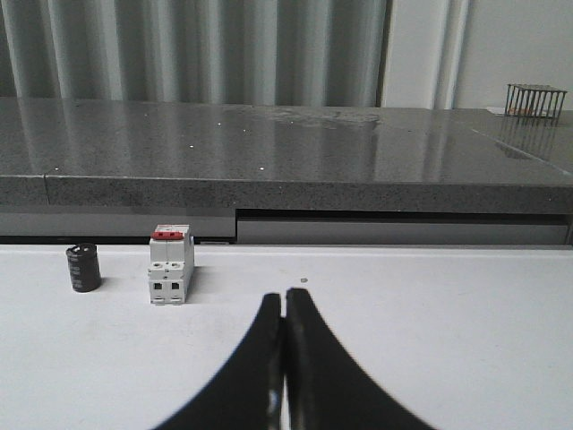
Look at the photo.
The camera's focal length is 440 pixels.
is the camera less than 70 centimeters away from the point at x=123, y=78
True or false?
false

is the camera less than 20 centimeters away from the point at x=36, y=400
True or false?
false

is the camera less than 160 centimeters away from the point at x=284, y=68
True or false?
true

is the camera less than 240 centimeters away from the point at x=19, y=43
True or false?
true

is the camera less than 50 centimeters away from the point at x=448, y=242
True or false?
false

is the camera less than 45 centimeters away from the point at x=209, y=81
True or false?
false

